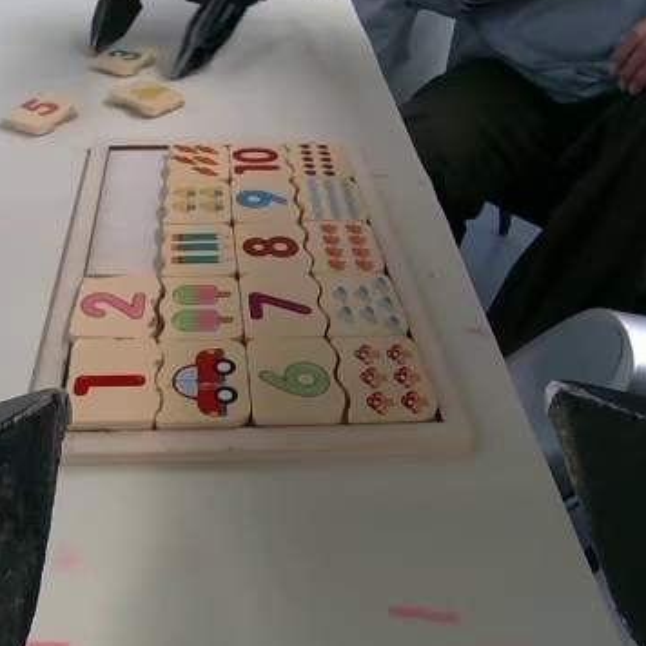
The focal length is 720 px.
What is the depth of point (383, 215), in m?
0.317
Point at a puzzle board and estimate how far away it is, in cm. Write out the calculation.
Location: (236, 316)
Opposite edges: (49, 303), (418, 295)
Apparent span = √((418 − 49)² + (303 − 295)²) = 369 px
True span ≈ 13.6 cm
Depth = focal length × true span ÷ apparent span = 720 × 13.6 ÷ 369 = 26.5 cm
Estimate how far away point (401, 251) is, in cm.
29.3
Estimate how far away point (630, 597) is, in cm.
8.3
